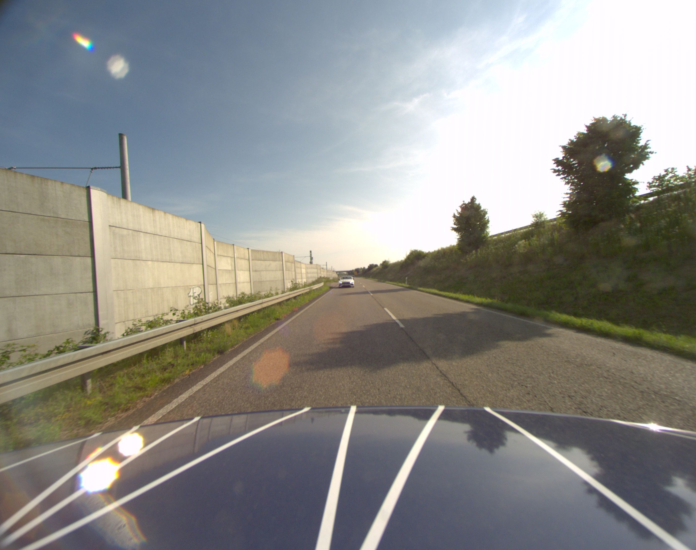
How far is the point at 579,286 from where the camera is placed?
33.8 ft

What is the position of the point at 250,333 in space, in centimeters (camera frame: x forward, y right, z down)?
(740, -275, 167)

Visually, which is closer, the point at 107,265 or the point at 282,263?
the point at 107,265

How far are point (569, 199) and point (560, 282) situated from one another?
251 inches

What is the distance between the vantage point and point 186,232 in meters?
11.7

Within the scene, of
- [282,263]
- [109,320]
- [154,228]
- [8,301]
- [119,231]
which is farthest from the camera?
[282,263]

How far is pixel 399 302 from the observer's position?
14001 mm

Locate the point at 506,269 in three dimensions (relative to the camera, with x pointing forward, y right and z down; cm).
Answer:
(1750, 1088, -36)

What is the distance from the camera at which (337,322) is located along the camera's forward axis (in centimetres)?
909

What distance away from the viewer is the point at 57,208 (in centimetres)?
707

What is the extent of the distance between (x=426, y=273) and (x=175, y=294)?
29.9 metres

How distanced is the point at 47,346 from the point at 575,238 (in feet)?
72.0

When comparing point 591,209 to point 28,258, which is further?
point 591,209

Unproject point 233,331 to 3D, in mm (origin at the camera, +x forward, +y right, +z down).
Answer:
(7674, -3338, 1660)

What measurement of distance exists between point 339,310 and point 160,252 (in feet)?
24.7

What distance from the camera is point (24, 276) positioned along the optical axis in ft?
21.2

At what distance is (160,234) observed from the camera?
403 inches

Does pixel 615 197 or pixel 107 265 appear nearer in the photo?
pixel 107 265

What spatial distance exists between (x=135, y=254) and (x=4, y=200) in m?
3.08

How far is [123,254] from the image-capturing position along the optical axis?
861 centimetres

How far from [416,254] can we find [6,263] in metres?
47.6

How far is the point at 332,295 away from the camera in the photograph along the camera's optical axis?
20.2 meters

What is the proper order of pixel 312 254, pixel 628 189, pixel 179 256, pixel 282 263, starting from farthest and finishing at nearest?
pixel 312 254 > pixel 282 263 > pixel 628 189 > pixel 179 256
